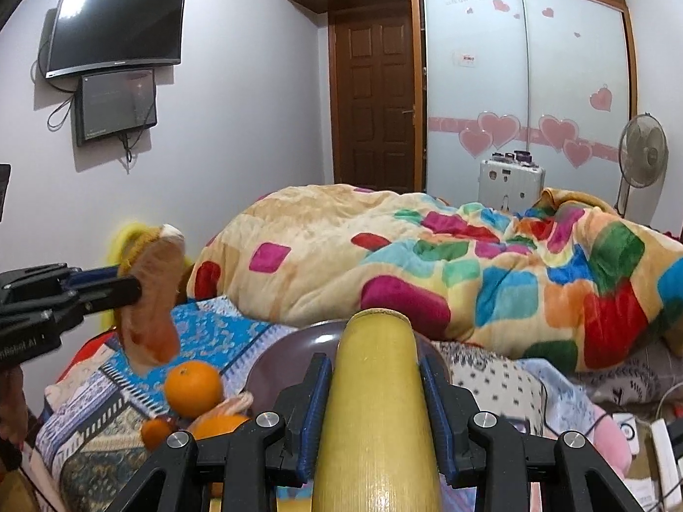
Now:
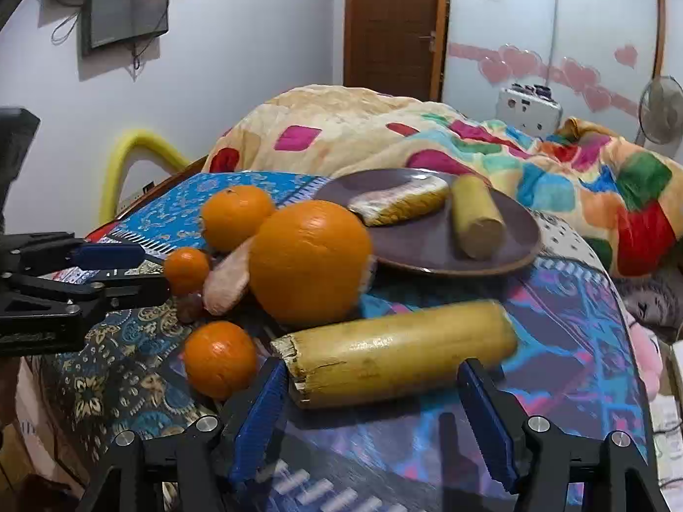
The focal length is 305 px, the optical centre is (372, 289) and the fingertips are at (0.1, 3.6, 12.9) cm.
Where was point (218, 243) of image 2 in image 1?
[179, 413]
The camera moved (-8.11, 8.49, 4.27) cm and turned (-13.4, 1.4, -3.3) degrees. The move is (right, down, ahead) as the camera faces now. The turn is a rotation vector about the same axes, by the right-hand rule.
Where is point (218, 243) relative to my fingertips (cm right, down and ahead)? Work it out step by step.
In image 1: (179, 413)
Lens distortion: too large to triangulate
Depth ≈ 20.3 cm
Right of the camera ≈ -11.4 cm
Down from the camera ≈ -3.4 cm
From the fingertips = (right, down, depth) − fingertips = (-11.4, -3.4, 20.3) − (0.1, 3.6, 12.9) = (-11.5, -7.0, 7.4) cm
Between the fingers? no
